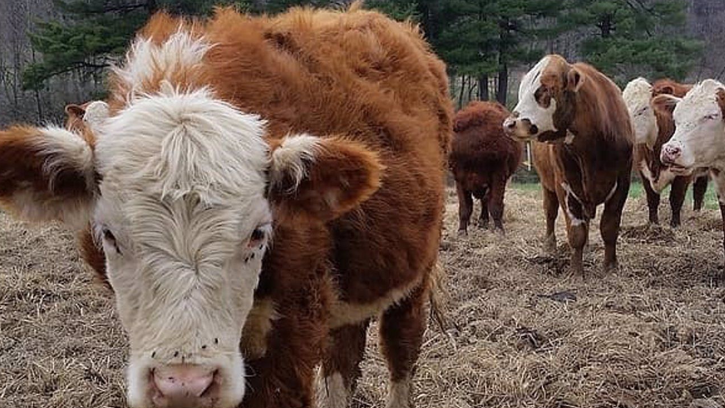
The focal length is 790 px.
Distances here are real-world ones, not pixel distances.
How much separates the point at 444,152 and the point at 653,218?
7260mm

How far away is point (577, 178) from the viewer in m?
7.52

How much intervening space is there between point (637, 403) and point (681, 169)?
3272mm

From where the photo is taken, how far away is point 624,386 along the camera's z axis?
4344 mm

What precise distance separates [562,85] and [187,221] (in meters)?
5.91

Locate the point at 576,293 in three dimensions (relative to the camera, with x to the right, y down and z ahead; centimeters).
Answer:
(187, 78, 678)

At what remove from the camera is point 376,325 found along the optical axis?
5.70m

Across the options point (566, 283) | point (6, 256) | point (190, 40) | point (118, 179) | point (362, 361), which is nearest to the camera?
point (118, 179)

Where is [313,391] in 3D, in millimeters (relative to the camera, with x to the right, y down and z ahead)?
(-165, 628, 2639)

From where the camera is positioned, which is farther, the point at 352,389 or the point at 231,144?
the point at 352,389

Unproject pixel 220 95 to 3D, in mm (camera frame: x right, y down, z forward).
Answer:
(-447, -340, 2548)

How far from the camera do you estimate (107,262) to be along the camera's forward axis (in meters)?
2.27

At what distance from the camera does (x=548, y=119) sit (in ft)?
23.9

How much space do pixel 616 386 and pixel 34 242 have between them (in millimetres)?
8238

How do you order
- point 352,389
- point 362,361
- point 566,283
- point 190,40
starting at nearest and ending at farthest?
point 190,40, point 352,389, point 362,361, point 566,283

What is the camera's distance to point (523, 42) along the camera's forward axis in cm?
2756

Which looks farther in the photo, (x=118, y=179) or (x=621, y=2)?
(x=621, y=2)

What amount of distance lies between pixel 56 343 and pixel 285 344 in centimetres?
332

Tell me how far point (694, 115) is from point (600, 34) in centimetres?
2259

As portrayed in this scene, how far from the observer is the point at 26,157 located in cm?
225

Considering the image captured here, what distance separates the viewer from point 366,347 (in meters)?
5.33

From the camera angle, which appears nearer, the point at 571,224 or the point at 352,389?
the point at 352,389

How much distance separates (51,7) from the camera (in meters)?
32.0
